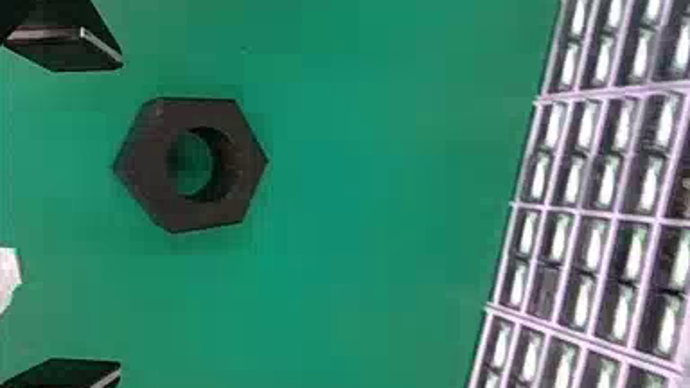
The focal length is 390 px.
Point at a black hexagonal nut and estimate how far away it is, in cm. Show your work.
Location: (209, 117)
Edges: (162, 226), (223, 99)
Apparent span = sqrt((223 - 162)^2 + (226 - 99)^2) = 141 px
Actual span: about 9.2 cm
Depth = focal length * actual span / apparent span = 390 * 9.2 / 141 = 25.4 cm
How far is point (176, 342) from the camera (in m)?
0.31
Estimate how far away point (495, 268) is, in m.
0.60
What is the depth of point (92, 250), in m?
0.27
